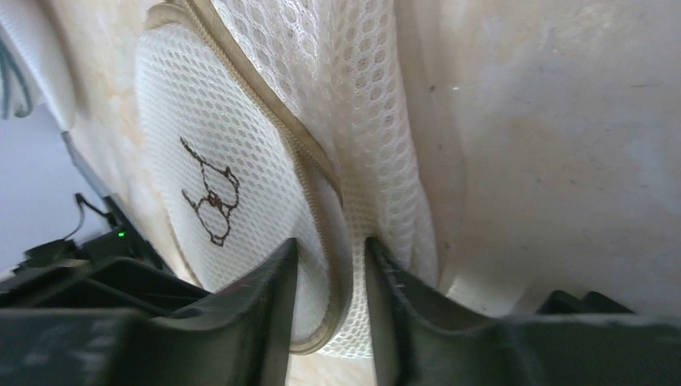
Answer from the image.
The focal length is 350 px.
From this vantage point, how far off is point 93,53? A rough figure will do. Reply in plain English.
The camera is 327 mm from point 93,53.
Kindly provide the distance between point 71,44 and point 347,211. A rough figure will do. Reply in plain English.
Around 415 mm, point to point.
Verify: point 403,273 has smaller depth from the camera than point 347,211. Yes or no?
Yes
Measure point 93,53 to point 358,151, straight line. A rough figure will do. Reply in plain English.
Just about 345 mm.
